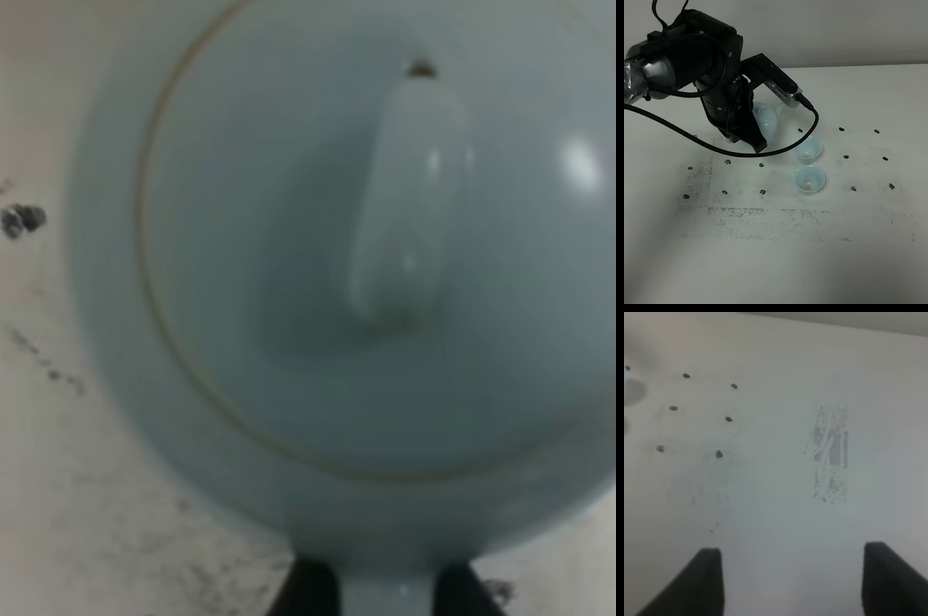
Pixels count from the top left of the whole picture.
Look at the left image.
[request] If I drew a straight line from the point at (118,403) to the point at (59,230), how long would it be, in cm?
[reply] 4
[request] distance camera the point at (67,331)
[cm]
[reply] 24
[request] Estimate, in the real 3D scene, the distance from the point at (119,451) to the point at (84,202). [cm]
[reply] 6
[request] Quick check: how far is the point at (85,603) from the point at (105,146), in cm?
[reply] 12
